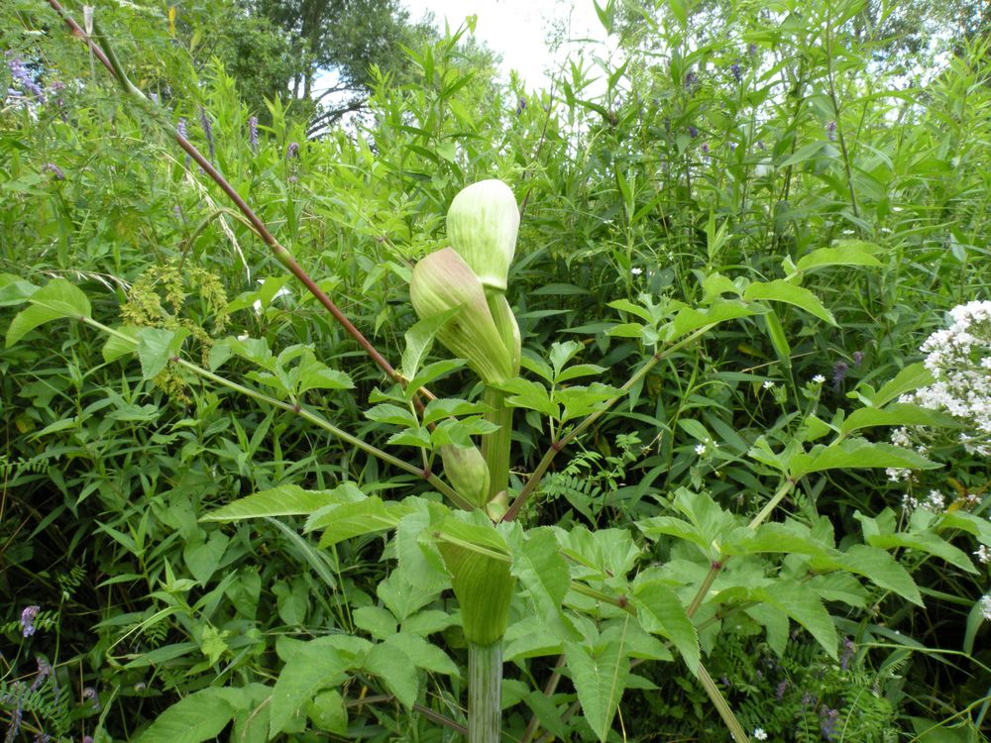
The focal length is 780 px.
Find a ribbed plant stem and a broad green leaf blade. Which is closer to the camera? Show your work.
Ribbed plant stem: at (497, 441), depth ≈ 55.5 cm
Broad green leaf blade: at (275, 503), depth ≈ 46.9 cm
Compare the depths: 46.9 < 55.5
Closer: broad green leaf blade
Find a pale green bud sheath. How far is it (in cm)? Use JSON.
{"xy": [471, 319], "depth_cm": 53.7}
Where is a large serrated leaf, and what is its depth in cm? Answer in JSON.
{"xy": [857, 457], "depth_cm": 49.0}
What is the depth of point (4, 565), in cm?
76.5
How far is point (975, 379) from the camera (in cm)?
58.9
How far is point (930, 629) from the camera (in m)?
0.727
